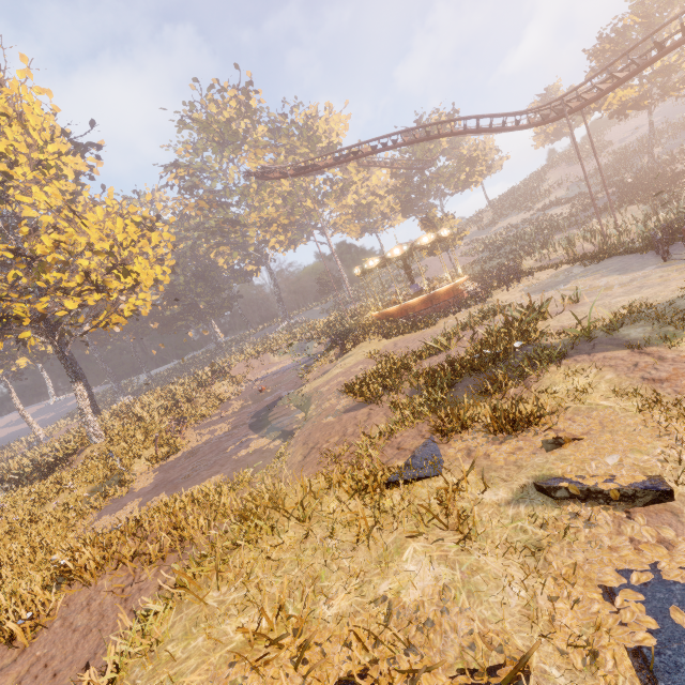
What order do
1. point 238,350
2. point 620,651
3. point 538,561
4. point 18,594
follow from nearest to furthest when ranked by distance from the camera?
point 620,651
point 538,561
point 18,594
point 238,350

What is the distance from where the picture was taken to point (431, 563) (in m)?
3.44

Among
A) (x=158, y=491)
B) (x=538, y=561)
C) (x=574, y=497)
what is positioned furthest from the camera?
(x=158, y=491)

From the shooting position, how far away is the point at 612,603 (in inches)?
112

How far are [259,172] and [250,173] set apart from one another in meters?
1.93

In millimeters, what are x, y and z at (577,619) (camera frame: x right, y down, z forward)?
(1935, 2278, 2820)

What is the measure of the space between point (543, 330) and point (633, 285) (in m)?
4.73

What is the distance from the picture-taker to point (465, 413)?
593 centimetres

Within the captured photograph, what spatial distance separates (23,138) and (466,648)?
23205 millimetres

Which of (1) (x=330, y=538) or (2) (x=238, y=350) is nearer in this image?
(1) (x=330, y=538)

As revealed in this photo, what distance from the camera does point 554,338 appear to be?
348 inches

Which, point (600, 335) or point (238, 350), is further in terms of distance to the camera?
point (238, 350)

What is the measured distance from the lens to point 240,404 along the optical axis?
21.8 metres

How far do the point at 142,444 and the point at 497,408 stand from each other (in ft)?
55.7

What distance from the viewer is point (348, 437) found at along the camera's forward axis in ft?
26.2

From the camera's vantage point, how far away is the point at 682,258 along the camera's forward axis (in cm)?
1198

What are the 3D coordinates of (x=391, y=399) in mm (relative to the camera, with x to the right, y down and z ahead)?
(1331, 1565, 9359)

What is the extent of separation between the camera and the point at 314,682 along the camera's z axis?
8.79 feet

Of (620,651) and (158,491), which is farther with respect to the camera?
(158,491)

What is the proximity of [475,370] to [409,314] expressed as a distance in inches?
626

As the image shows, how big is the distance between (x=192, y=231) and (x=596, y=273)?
74.2 metres

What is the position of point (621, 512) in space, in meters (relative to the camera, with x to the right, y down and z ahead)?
(2.84, 1.73, 3.48)

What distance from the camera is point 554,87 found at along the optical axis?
5444 cm
